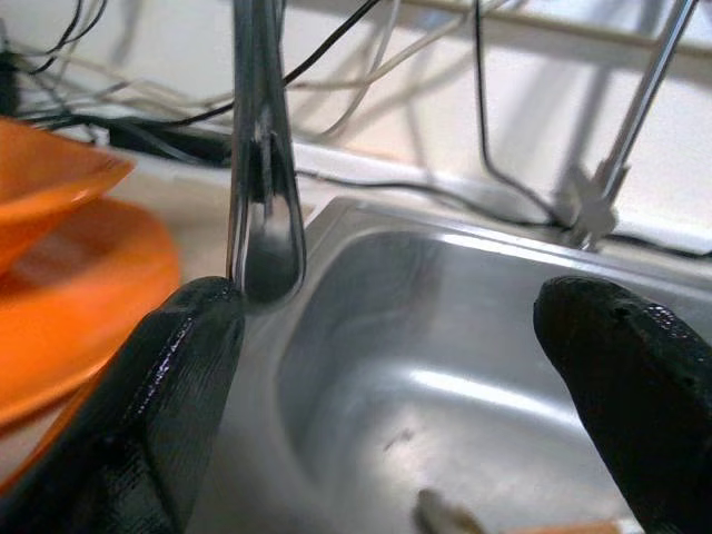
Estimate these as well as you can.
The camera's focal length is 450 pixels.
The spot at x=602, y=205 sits 42.9 centimeters from the camera.
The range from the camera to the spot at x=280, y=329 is 24.1 centimeters.
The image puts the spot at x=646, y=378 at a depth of 6.9 centimeters.
